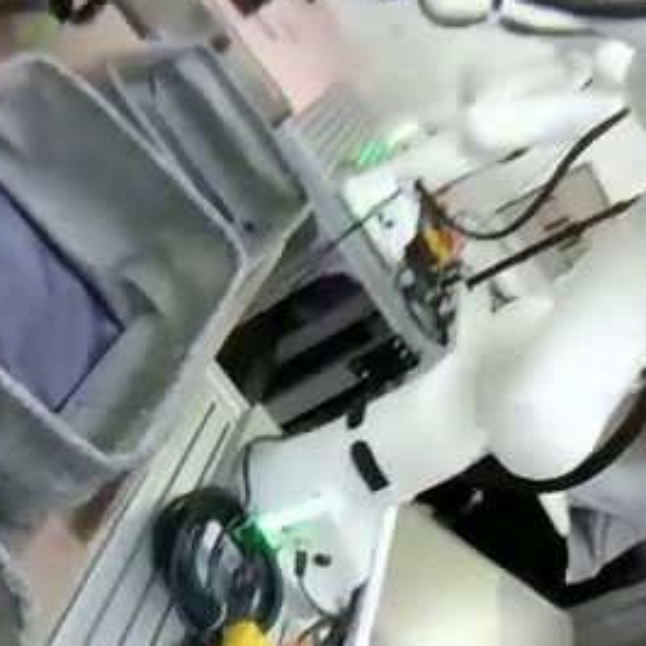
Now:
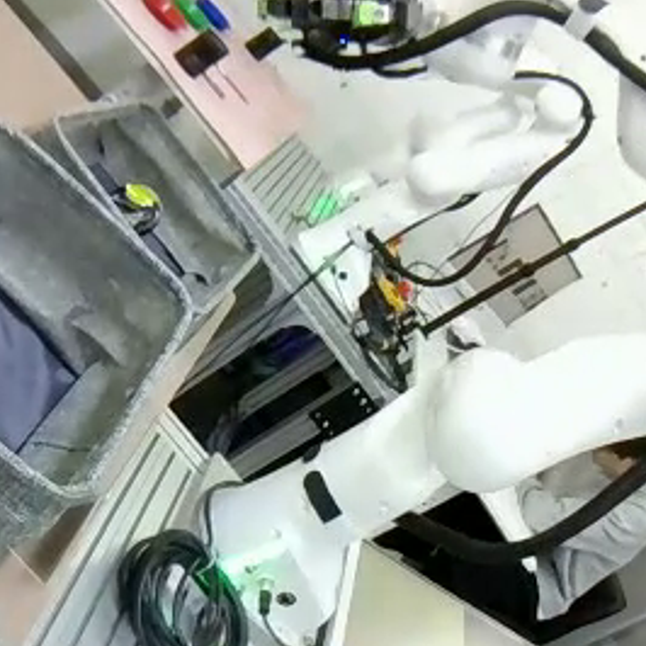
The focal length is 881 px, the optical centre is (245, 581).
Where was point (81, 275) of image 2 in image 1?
[129, 222]
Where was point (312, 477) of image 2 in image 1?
[358, 446]
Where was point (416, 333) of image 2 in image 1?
[460, 286]
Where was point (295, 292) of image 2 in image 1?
[339, 239]
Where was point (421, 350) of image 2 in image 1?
[464, 304]
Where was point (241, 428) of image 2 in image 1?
[277, 373]
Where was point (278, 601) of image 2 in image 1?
[313, 561]
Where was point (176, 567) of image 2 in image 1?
[213, 524]
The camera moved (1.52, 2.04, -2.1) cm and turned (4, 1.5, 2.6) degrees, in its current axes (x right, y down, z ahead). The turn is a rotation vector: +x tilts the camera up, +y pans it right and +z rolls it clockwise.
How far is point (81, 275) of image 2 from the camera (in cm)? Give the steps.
In image 1: (129, 222)
Lens distortion: too large to triangulate
Estimated depth ≈ 64.9 cm
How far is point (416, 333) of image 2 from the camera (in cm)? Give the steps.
In image 1: (460, 286)
Lens distortion: too large to triangulate
Estimated depth ≈ 220.3 cm
